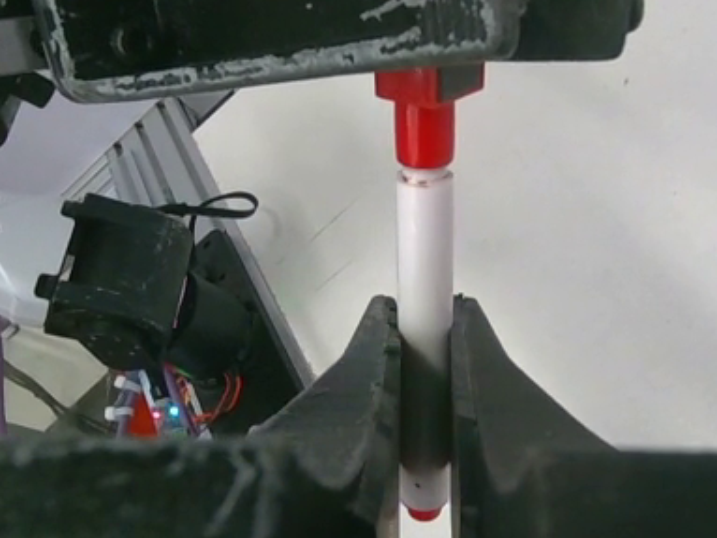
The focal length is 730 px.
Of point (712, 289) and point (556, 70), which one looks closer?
point (712, 289)

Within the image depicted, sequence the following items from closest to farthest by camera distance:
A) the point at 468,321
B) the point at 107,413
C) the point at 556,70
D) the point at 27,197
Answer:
1. the point at 468,321
2. the point at 27,197
3. the point at 556,70
4. the point at 107,413

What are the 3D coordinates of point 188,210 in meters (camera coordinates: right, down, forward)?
(-0.128, -0.045, 0.570)

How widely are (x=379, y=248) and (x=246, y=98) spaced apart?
0.786 feet

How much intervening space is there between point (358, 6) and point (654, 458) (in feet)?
0.239

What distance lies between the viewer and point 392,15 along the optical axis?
0.087 m

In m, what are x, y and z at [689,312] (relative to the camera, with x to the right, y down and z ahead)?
(0.169, 0.022, 0.358)

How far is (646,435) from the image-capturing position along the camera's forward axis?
0.346m

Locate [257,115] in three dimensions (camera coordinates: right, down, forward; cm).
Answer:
(-8.6, -13.2, 63.2)

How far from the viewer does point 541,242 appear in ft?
1.388

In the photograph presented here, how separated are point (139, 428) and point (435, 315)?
487 mm

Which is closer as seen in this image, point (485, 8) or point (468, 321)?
point (485, 8)

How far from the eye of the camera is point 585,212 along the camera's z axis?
41.5cm

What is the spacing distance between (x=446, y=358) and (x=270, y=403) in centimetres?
37.6

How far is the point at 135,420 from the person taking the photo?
56.5cm

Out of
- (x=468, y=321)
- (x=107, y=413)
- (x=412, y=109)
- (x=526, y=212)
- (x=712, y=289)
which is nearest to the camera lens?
(x=412, y=109)

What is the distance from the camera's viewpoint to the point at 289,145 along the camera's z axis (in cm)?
59.3

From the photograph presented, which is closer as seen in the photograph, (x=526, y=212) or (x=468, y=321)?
(x=468, y=321)

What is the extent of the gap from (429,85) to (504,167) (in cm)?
37.5

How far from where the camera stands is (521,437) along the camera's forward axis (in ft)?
0.256

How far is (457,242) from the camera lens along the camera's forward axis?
18.03 inches

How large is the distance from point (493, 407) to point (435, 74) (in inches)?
1.77

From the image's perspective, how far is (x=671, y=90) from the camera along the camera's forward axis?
1.362ft
